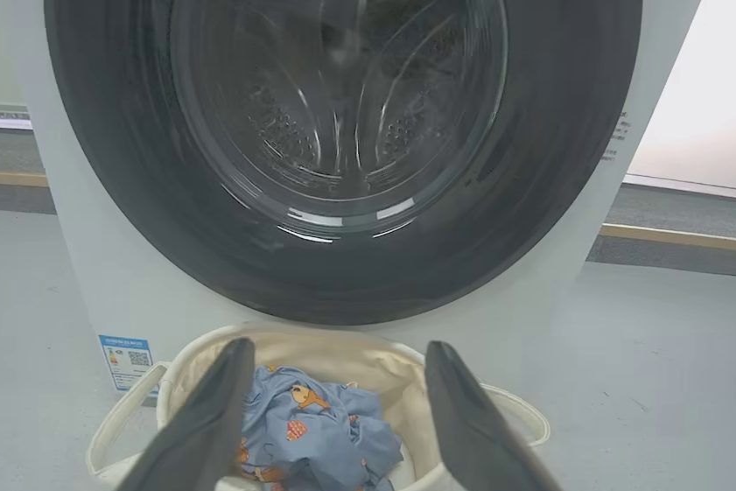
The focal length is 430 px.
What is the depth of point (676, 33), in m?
0.352
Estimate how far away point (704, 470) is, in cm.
68.0
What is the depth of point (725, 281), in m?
1.198
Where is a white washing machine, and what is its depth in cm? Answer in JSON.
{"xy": [336, 163], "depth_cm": 46.6}
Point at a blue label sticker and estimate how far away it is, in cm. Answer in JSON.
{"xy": [129, 360], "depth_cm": 61.6}
